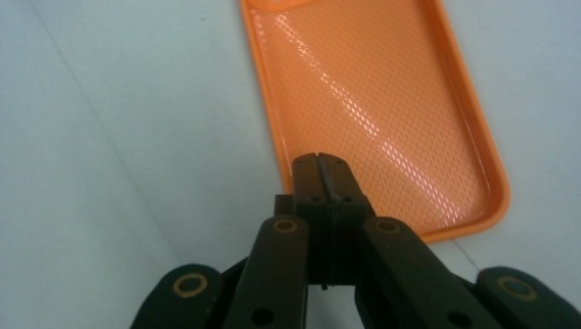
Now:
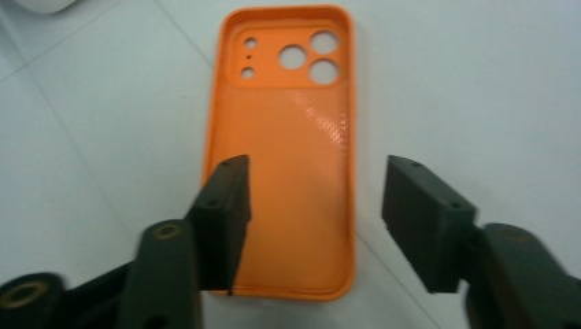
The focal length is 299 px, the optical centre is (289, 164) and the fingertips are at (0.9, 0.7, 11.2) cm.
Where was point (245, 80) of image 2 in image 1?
[277, 3]
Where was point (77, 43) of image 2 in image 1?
out of view
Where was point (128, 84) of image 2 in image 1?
[136, 4]
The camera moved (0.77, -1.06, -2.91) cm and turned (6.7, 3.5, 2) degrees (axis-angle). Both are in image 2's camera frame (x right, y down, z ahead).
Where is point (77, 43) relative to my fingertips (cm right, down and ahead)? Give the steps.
Match in image 1: out of view, so can't triangulate
Depth ≈ 19.4 cm
Right of the camera ≈ -14.0 cm
Down from the camera ≈ -7.9 cm
Offset = (right, down, depth) − fingertips = (-14.0, -7.9, 19.4) − (0.9, 0.7, 11.2) = (-14.9, -8.6, 8.2) cm
Between the fingers? no
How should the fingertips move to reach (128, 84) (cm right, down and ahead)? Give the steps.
Match in image 1: (136, 4)
Lens distortion: small
Corrected for the turn = (136, 4) rotated by (-6.7, -3.5, -2) degrees = (116, 48)
Parallax in y = 48 − 84 = -36 px
Pixels from centre = 48 − 164 = -116 px
Depth = (focal length × move down − pixels from centre × move ahead) ÷ parallax = (299 × (-1.06) − (-116) × (-2.91)) ÷ (-36) = (-316.94 − 337.56) ÷ (-36) = -654.5 ÷ (-36) = 18.2 cm
Right of the camera = (x − centre x) × depth ÷ focal length = (128 − 289) × 18.2 ÷ 299 = -9.8 cm
Down from the camera = (y − centre y) × depth ÷ focal length = (84 − 164) × 18.2 ÷ 299 = -4.9 cm
Offset = (right, down, depth) − fingertips = (-9.8, -4.9, 18.2) − (0.9, 0.7, 11.2) = (-10.7, -5.6, 7.0) cm
Between the fingers? no
